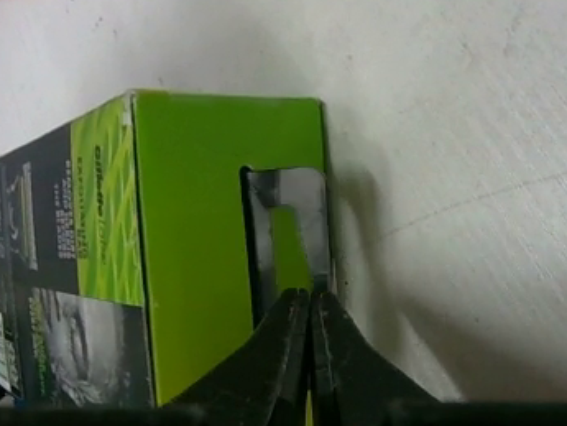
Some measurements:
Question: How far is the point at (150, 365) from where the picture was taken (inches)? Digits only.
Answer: 5.7

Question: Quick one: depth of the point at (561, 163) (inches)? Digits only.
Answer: 4.7

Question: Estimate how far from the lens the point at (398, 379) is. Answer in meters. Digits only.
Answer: 0.086

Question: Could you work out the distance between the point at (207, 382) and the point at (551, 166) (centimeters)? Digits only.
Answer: 7.5

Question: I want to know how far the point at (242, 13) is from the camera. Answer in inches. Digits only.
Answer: 8.0

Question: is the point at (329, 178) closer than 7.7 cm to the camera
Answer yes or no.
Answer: no

